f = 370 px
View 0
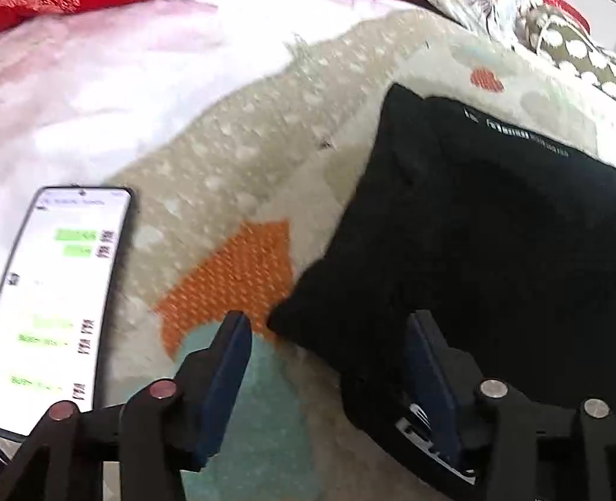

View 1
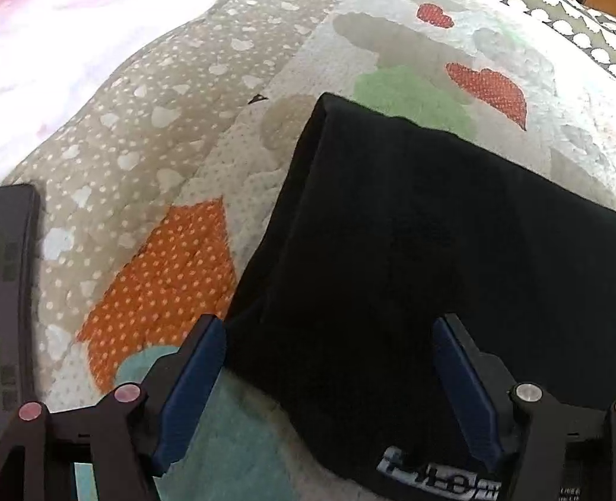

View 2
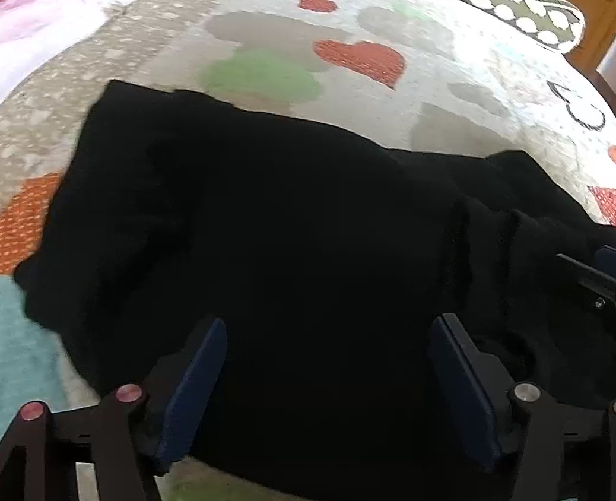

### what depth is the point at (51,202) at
Relative to the camera, the point at (51,202) sits at a depth of 12.6 cm.

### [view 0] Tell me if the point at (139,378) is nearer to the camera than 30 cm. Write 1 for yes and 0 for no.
1

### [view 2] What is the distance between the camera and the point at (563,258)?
The point at (563,258) sits 14.4 cm from the camera.

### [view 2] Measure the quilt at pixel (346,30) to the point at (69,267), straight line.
Measured in 3D, the distance from the quilt at pixel (346,30) to the point at (69,267) is 35.5 cm.

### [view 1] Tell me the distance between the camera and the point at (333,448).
The distance between the lens and the point at (333,448) is 12.3 cm.

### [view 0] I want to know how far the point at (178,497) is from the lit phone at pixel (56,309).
From the point at (178,497) to the lit phone at pixel (56,309) it is 14.8 cm.

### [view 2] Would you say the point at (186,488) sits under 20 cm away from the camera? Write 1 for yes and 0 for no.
1

